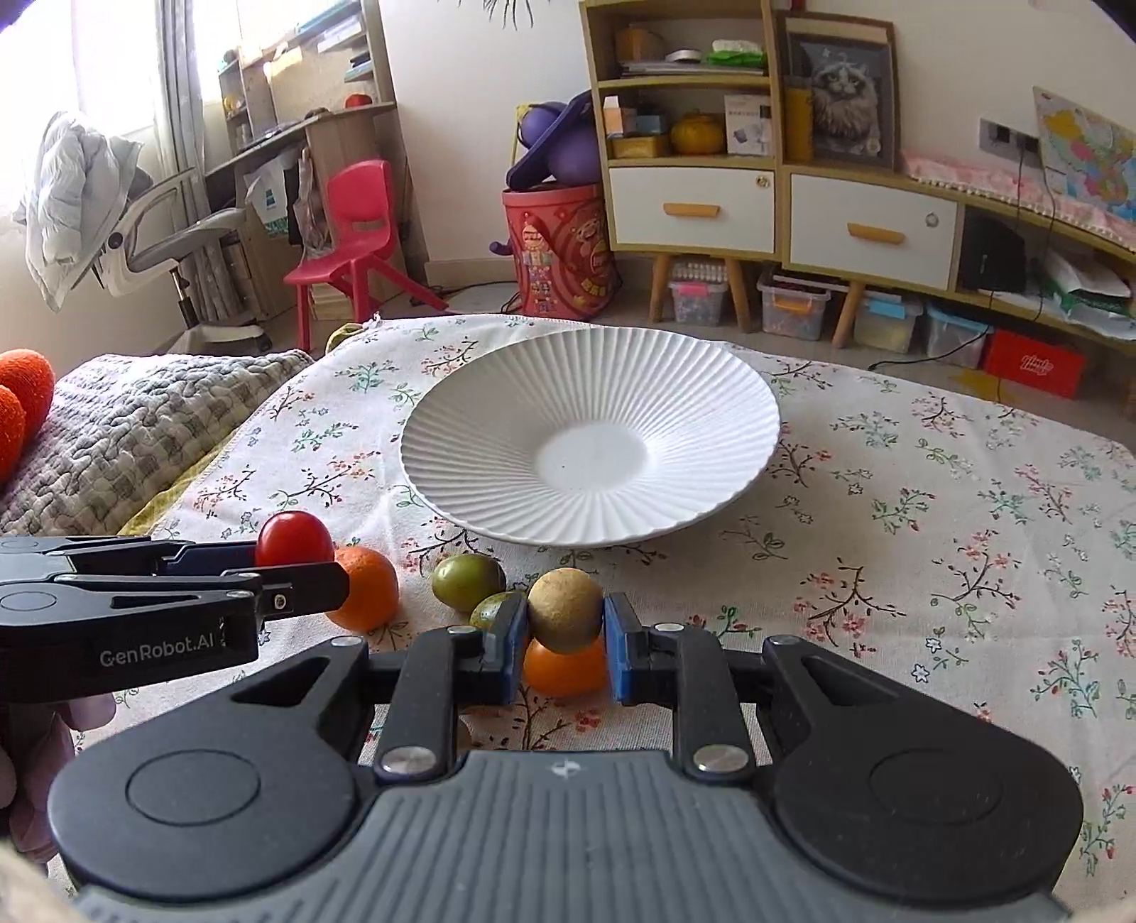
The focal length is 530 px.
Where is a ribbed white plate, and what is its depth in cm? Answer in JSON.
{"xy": [593, 437], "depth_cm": 32.4}
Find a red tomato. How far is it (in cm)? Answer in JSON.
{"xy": [297, 537], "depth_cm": 18.1}
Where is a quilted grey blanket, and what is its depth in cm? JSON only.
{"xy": [128, 424], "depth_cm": 34.7}
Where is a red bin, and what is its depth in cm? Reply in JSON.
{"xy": [558, 226], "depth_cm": 113.3}
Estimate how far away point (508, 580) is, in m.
0.251
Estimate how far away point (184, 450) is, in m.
0.379
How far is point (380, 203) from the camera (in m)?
1.225
